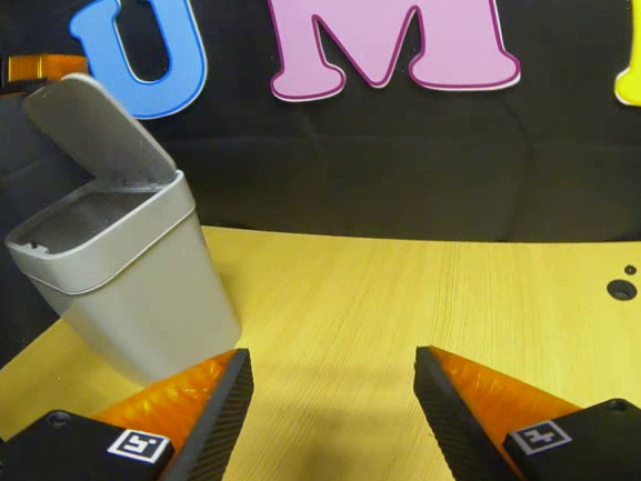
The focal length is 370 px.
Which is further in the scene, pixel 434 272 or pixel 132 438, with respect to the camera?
pixel 434 272

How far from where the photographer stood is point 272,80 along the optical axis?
0.535 m

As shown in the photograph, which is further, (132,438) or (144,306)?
(144,306)

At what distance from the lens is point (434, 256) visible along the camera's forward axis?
24.93 inches

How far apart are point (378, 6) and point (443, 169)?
0.313 metres

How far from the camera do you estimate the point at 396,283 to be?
586 millimetres

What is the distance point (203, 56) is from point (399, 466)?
75.7 cm

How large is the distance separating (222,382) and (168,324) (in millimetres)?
336

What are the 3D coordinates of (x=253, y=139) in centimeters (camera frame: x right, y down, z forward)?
(-12.6, -21.4, 63.5)

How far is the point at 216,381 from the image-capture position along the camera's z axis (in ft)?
0.403

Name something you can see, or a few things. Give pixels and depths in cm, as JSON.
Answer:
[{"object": "light wooden bench", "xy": [442, 318], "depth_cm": 50.2}, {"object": "black cloth wall", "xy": [442, 162], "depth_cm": 54.7}, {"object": "grey garbage bin", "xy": [132, 286], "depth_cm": 35.6}]

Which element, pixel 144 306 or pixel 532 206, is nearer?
pixel 144 306

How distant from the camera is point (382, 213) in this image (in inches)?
26.15

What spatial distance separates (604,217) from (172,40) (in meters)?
0.893

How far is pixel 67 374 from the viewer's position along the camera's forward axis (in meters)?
0.493

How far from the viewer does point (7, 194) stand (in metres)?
0.825

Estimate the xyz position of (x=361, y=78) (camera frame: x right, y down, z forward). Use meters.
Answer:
(0.065, -0.278, 0.487)

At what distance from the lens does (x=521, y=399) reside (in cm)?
9.7
